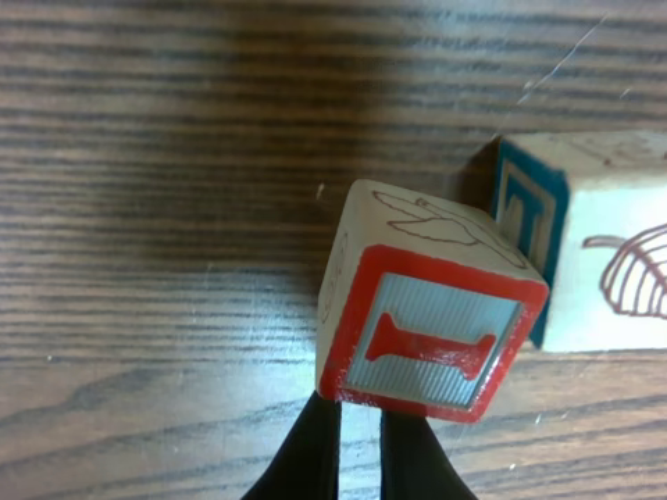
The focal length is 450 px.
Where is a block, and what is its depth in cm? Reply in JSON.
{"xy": [648, 215], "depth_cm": 6.2}
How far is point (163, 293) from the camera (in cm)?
9.9
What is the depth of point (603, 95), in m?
0.084
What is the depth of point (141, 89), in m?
0.080
